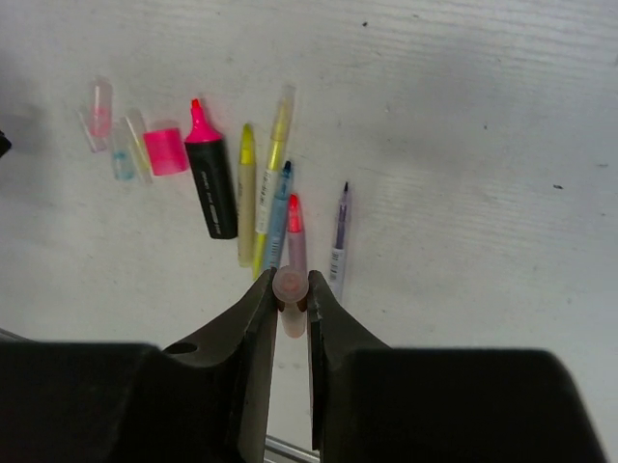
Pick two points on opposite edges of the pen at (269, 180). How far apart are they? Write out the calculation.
Real size ≈ 13.3 cm
Endpoints: (252, 268), (289, 86)
Size in pixels = √((289 - 252)² + (268 - 86)²) = 186 px
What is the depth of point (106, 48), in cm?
26.0
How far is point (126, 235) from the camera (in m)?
0.330
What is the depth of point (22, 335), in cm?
46.1
